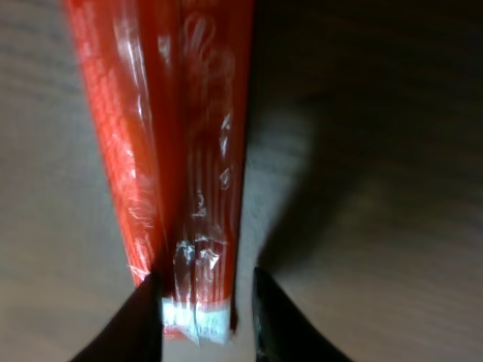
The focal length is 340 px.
> How far are the pincers' tips from the orange wrapper? (in centimeters) Number only.
7
